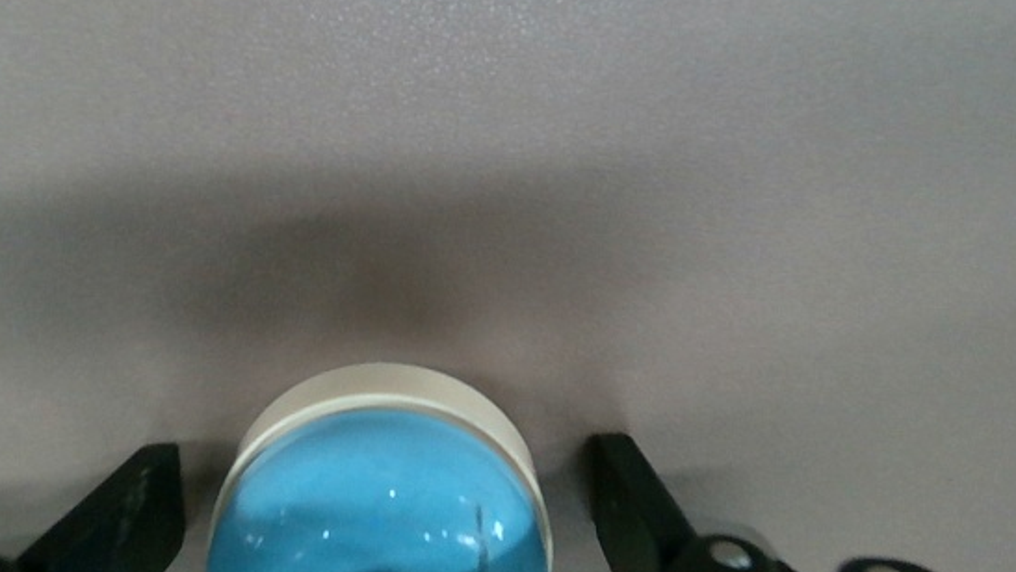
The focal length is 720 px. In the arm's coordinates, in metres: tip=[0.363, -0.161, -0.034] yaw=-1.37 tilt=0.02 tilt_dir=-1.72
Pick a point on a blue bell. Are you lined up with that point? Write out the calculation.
Blue bell: pixel (376, 509)
Going straight down, the gripper lands at: (385, 448)
Error right in the image ≈ 0.001 m
Error up in the image ≈ 0.014 m, after correcting for the viewing angle (in raw pixels, the point is below the landing spot)
Image right, in the arm's axes = (cos(yaw), sin(yaw)) = (cos(-1.37), sin(-1.37)) = (0.199, -0.980)
Image up, in the arm's axes = (-sin(yaw), cos(yaw)) = (0.980, 0.199)
Move = error right × image right + error up × image up = 0.001 × (0.199, -0.980) + 0.014 × (0.980, 0.199) = (0.014, 0.002) m
Target = tip + move = (0.363, -0.161) + (0.014, 0.002) = (0.377, -0.159) m
Length of the move = √(0.014² + 0.002²) = 0.014 m
Lined up (within 0.02 m)? 0.014 < 0.02, so yes
